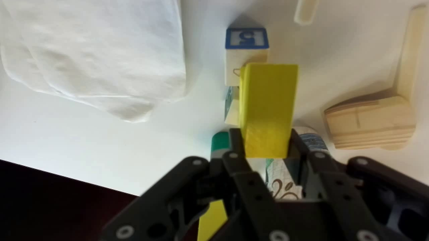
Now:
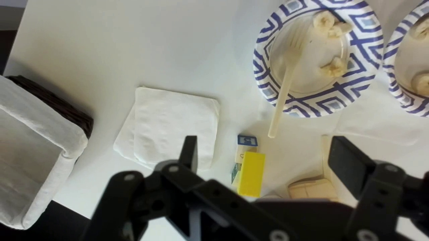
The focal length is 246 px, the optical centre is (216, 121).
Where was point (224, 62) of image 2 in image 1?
out of view
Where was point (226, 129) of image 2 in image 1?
[201, 18]
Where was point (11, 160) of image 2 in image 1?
out of view
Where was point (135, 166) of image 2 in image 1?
[64, 104]
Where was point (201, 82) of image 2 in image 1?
out of view
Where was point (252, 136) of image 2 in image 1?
[257, 27]
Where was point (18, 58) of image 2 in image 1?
out of view
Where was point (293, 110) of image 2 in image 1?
out of view
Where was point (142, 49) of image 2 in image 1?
out of view
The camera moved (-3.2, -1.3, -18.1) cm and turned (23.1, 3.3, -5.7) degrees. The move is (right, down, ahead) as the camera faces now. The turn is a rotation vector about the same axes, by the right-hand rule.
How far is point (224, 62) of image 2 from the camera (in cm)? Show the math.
Same point in image 1: out of view, so can't triangulate
Depth by eye ≈ 33.2 cm
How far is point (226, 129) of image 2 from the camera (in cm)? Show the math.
Same point in image 1: (201, 18)
Lens distortion: small
Without the rotation = (201, 18) rotated by (-23.1, -3.3, 5.7) degrees = (193, 121)
Disparity in x = 193 − 226 = -33 px
Pixels from centre = 193 − 216 = -23 px
Depth = (focal length × move right − pixels from centre × move ahead) ÷ disparity = (246 × (-3.2) − (-23) × (-18.1)) ÷ (-33) = (-787.2 − 416.3) ÷ (-33) = -1203.5 ÷ (-33) = 36.5 cm
